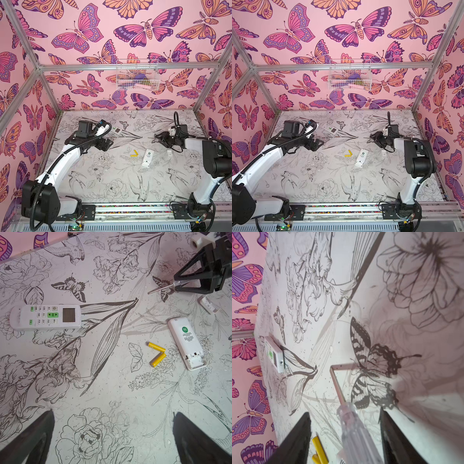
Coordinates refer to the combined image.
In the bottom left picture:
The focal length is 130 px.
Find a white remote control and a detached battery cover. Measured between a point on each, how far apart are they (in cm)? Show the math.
White remote control: at (187, 343), depth ≈ 31.8 cm
Detached battery cover: at (208, 305), depth ≈ 39.5 cm
Offset across the image ≈ 15.3 cm
Depth offset = 39.5 - 31.8 = 7.7 cm
Distance = sqrt(offset across the image^2 + depth offset^2) = sqrt(15.3^2 + 7.7^2) = 17.1 cm
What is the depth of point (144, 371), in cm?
29.7
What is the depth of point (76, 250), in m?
0.391
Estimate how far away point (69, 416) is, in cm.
24.6
